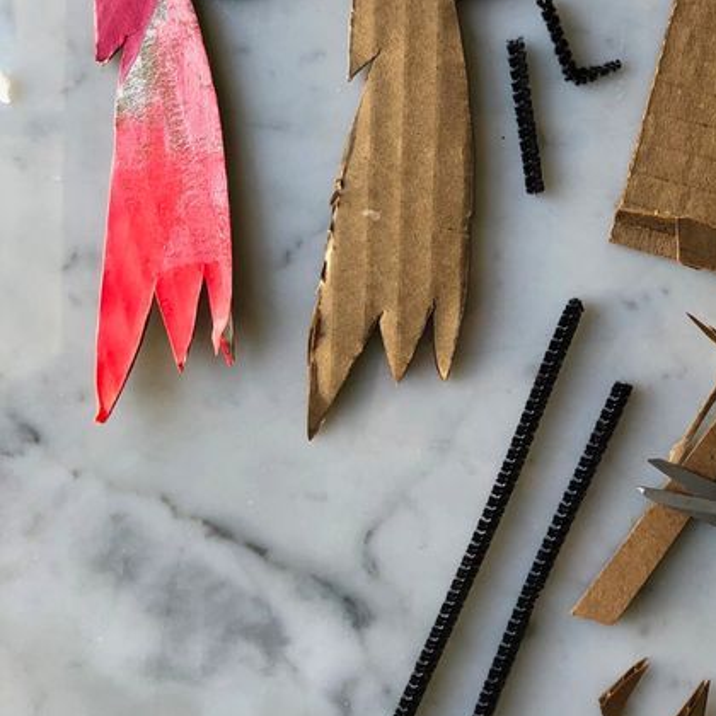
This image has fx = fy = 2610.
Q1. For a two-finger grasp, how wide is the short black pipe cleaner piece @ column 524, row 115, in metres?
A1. 0.006 m

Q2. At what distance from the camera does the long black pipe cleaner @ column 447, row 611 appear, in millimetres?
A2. 798 mm

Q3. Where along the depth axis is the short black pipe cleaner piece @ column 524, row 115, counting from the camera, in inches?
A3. 31.5 in

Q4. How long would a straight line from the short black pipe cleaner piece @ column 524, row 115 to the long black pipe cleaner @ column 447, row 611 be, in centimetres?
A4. 15.3 cm

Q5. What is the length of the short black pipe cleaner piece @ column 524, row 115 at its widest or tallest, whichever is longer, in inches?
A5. 1.9 in

